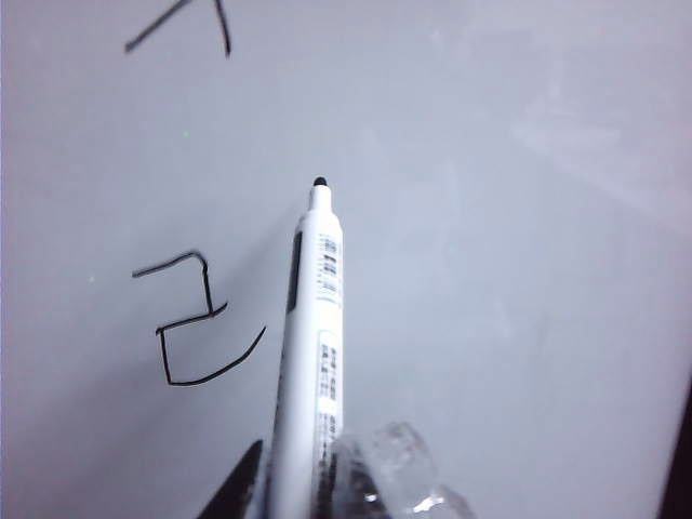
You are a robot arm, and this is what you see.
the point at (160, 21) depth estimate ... 21.7cm
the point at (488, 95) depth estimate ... 21.8cm
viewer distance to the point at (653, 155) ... 22.3cm
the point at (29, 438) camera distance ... 31.1cm
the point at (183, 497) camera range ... 32.4cm
